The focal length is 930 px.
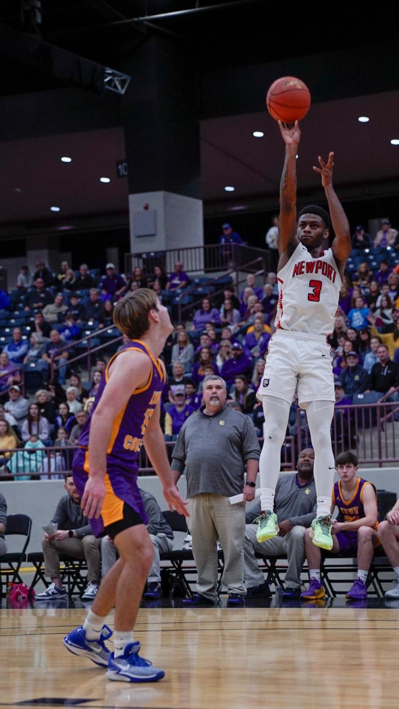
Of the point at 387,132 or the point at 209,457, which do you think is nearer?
the point at 209,457

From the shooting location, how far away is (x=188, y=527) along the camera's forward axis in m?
9.24

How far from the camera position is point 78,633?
4.93 metres

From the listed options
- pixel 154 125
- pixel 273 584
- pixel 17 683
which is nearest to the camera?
pixel 17 683

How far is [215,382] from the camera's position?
872 centimetres

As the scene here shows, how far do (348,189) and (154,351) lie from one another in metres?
22.8

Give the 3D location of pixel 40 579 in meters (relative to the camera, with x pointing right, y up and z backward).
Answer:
(-2.01, -2.85, -11.77)

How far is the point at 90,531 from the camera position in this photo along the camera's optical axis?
9906mm

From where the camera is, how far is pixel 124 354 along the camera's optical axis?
4691 mm

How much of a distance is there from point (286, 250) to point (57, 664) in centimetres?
300

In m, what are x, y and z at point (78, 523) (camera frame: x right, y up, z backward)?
(-1.34, -1.88, -10.34)

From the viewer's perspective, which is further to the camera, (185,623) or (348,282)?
(348,282)

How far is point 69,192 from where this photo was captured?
2684cm

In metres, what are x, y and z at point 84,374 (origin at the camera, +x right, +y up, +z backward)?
(-2.24, -0.40, -18.19)

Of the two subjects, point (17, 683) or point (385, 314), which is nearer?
point (17, 683)

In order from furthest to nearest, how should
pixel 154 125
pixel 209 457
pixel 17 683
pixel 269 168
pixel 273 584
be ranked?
1. pixel 269 168
2. pixel 154 125
3. pixel 273 584
4. pixel 209 457
5. pixel 17 683

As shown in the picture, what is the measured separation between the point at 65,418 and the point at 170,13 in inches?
368

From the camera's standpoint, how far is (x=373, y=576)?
888cm

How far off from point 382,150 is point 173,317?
26.9 feet

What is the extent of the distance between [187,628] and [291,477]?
10.4ft

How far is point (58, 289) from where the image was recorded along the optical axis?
22828mm

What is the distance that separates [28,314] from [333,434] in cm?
1129

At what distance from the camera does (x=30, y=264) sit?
30328 mm
